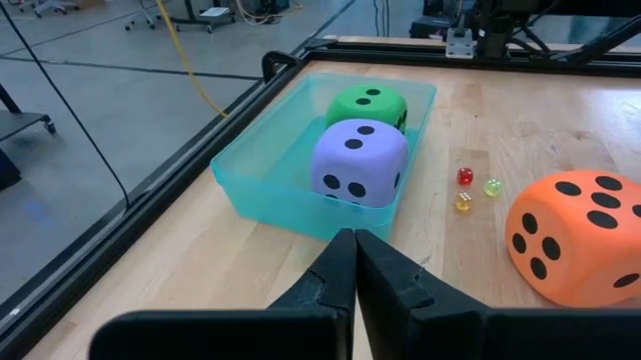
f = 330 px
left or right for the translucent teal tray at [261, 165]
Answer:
left
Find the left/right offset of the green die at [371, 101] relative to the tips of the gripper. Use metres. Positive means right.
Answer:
+0.043
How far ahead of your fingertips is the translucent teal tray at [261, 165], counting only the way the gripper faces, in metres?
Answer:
0.277
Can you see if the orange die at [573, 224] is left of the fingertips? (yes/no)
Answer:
no
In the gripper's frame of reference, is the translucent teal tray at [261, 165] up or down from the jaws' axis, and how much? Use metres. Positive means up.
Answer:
-0.057
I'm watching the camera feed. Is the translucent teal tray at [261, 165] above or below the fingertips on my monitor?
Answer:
above
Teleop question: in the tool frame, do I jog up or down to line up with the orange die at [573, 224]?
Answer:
down
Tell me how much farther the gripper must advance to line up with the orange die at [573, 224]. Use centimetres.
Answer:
10.0
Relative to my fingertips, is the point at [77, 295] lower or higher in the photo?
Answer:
lower
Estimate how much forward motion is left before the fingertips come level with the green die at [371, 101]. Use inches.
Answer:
10.9
